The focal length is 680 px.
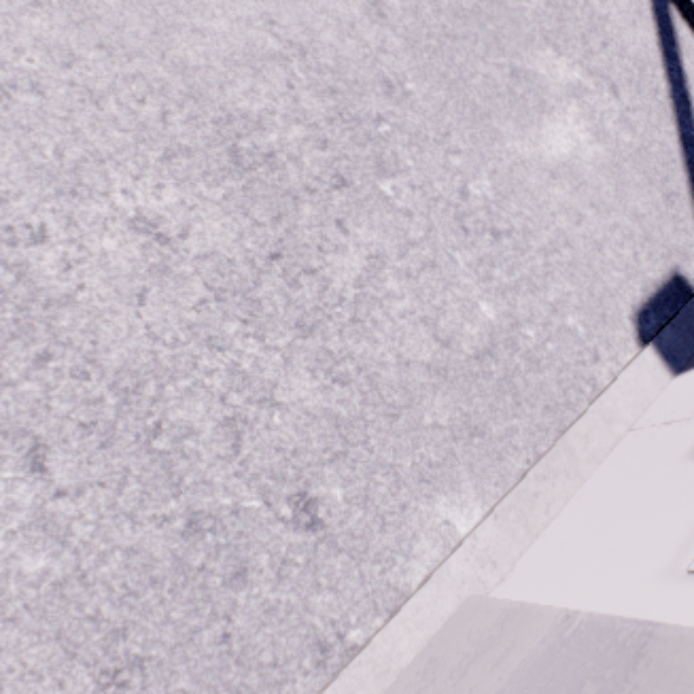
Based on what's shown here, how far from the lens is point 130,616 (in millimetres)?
3283

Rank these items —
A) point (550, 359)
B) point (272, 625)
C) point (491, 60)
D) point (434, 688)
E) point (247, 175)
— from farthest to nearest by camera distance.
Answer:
point (491, 60) > point (550, 359) > point (247, 175) > point (272, 625) > point (434, 688)

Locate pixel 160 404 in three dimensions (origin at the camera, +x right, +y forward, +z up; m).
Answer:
(-0.87, 3.51, -0.25)

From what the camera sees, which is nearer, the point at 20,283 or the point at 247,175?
the point at 20,283

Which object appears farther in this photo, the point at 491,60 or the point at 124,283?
the point at 491,60

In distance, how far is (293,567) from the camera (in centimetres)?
353

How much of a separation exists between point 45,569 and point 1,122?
6.99 ft

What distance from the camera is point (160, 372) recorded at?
3.54 meters

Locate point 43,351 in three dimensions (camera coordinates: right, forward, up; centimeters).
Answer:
(-136, 341, 1)

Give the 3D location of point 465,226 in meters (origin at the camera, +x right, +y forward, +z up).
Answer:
(0.79, 4.31, 0.80)

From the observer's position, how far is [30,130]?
3611 millimetres

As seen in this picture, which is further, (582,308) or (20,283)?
(582,308)

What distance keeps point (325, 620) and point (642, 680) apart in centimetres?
169

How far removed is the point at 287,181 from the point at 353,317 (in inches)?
34.9

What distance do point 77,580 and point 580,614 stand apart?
2.14 metres

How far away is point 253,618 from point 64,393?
4.46ft

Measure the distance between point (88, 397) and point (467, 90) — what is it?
122 inches

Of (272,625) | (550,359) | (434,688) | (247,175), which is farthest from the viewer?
(550,359)

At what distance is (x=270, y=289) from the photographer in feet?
12.5

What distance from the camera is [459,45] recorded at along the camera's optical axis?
183 inches

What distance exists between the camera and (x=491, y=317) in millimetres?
4214

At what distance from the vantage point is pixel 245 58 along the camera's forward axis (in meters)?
4.09

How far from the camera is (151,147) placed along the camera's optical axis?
3.78 m
